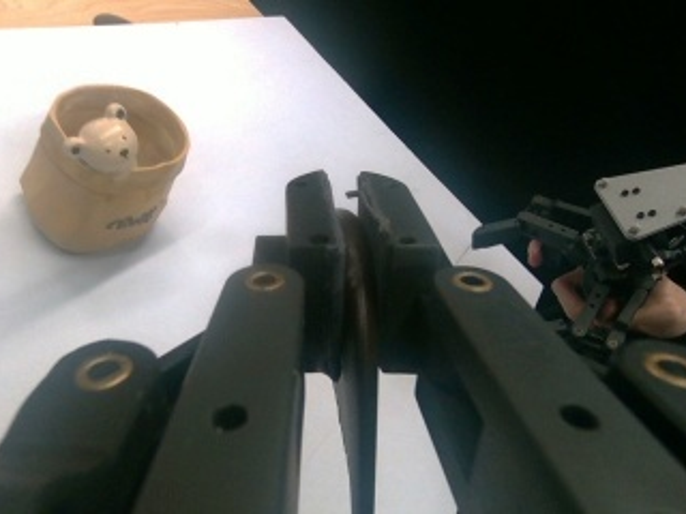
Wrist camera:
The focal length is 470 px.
Prompt: Which vertical edge of the picture, left or right, is nearest to the cup?
Response: left

Prompt: If the photo is revealed on screen with an upward wipe, which of the comb or the cup shows up first?
Response: the comb

Prompt: If the image is split into two equal columns numbered 0 and 1 from the left, which holds the cup, column 0 or column 1?
Response: column 0

Prompt: If the camera focused exactly on the comb, would the cup be blurred because it lies in front of the focus or behind the focus?
Response: behind the focus

